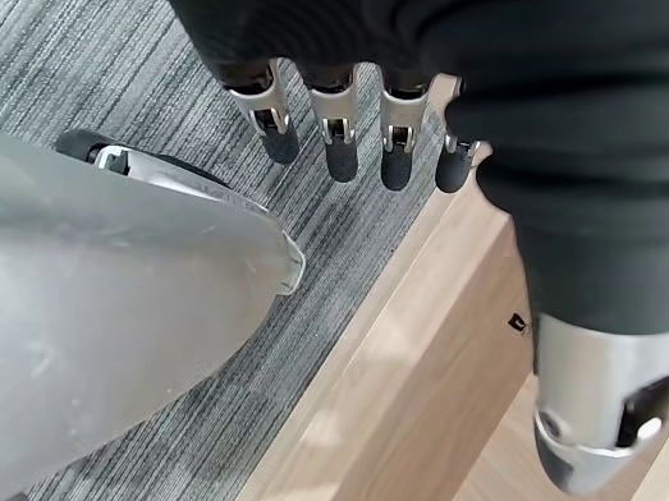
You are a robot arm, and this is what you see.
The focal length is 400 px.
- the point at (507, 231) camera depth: 0.54m
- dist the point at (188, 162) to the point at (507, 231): 0.42m
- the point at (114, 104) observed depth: 0.48m
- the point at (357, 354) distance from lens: 0.53m
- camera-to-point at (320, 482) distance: 0.54m
